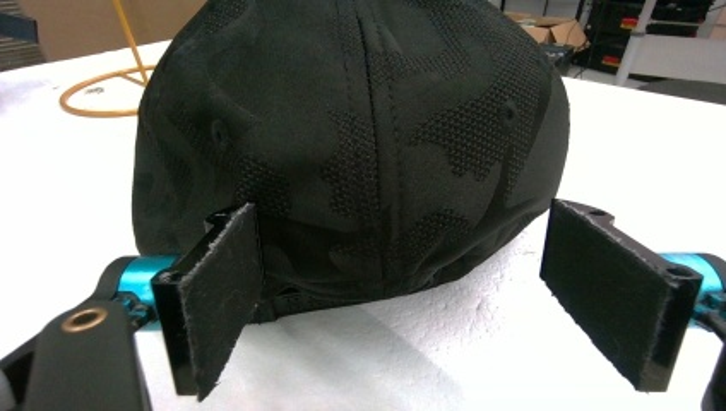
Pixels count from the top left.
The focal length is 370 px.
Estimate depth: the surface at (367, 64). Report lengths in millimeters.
Approx. 96 mm
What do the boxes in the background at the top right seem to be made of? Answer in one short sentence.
They seem to be made of brown cardboard.
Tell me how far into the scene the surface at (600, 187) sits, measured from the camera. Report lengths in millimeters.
Approx. 220 mm
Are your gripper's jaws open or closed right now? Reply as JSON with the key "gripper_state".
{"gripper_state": "open"}
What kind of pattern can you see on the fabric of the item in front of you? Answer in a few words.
Tonal camouflage with mesh-like patches
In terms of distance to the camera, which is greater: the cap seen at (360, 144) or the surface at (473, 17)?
The surface at (473, 17)
